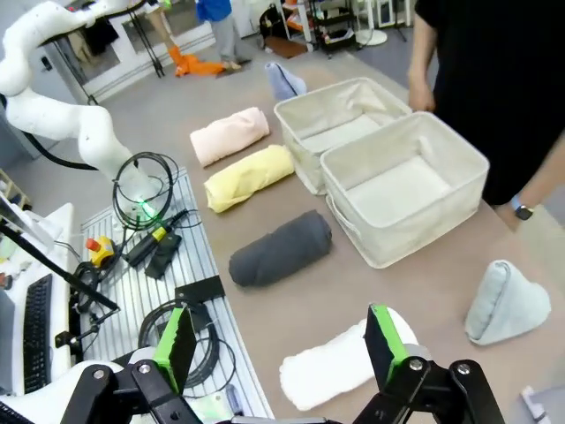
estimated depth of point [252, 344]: 57 centimetres
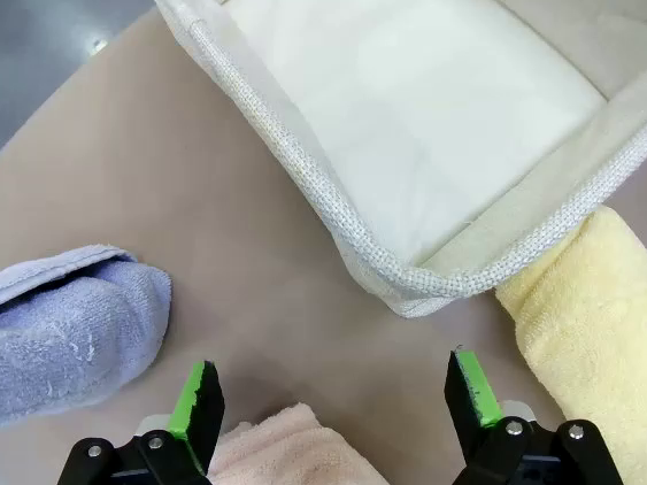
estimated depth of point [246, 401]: 24 centimetres
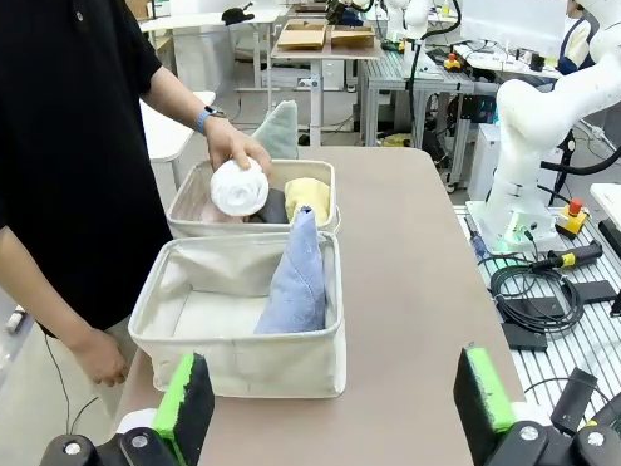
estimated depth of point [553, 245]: 108 centimetres
